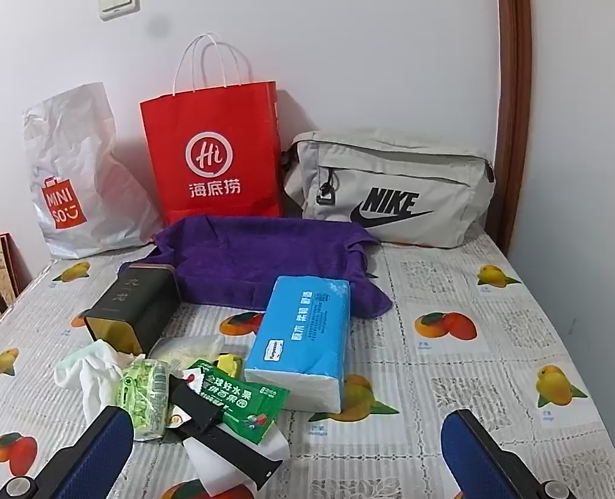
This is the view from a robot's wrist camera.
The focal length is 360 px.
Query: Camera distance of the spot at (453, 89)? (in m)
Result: 0.683 m
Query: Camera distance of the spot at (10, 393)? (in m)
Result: 0.326 m
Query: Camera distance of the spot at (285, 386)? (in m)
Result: 0.315 m
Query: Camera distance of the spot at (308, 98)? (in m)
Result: 0.694 m
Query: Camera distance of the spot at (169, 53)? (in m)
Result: 0.632 m
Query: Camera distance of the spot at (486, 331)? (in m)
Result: 0.424 m
